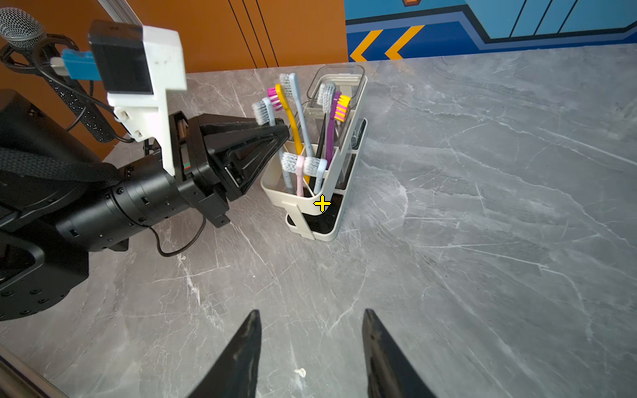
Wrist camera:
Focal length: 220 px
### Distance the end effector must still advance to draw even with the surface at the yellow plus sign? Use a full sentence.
The approach-axis offset between the TCP and the surface at the yellow plus sign is 6.1 in.

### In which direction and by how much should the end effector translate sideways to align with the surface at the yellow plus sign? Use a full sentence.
Laterally, the surface at the yellow plus sign lies away from the gripper tips by 0.4 in right.

